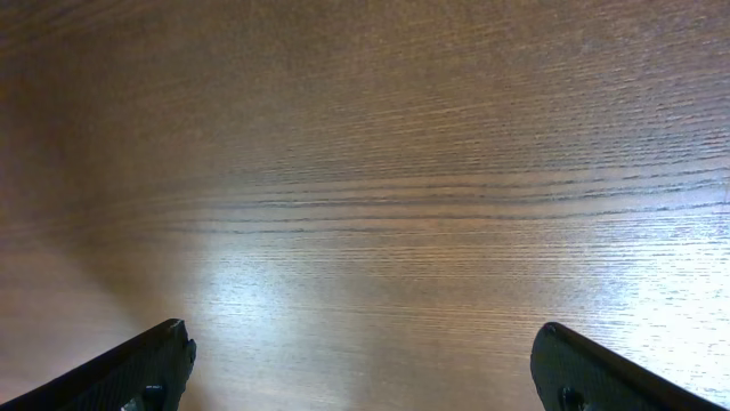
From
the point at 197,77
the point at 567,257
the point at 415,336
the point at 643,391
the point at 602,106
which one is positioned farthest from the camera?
the point at 415,336

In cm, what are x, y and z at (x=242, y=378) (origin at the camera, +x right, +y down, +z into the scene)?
(-11.8, 17.2, 36.3)

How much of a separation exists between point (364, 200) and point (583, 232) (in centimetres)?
13.1

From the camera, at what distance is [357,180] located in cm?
24.2

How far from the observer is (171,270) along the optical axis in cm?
33.4

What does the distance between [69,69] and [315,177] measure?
0.216 meters

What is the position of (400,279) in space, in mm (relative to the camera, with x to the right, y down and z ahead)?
(27, 52, 260)

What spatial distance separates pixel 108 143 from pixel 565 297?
0.356 m

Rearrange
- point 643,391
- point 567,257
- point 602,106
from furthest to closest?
point 567,257 > point 602,106 > point 643,391

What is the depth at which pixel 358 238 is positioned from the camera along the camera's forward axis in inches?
10.18

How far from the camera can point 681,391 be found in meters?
0.061

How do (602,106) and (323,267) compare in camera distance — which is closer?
(602,106)

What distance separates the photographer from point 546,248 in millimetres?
220

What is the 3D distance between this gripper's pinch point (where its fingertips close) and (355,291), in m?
0.185

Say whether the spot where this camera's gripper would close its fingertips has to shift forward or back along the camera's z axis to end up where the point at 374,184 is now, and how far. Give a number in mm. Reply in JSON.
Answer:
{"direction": "forward", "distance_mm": 144}

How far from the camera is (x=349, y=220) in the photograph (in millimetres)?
256

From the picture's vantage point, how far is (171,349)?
0.086 meters

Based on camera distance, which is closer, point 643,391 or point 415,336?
point 643,391

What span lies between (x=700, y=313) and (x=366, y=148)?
0.212 metres

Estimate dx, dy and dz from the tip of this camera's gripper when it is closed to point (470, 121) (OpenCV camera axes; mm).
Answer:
(61, -81, 112)

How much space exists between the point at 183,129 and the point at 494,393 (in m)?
0.301

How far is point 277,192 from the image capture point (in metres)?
0.265

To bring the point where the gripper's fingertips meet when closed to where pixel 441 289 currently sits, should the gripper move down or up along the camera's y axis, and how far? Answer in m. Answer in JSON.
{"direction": "down", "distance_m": 0.023}

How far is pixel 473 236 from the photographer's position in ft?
0.760

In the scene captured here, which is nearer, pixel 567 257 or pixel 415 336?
pixel 567 257

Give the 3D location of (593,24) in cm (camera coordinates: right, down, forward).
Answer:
(11.0, -8.5, 17.3)

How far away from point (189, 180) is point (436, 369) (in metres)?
0.239
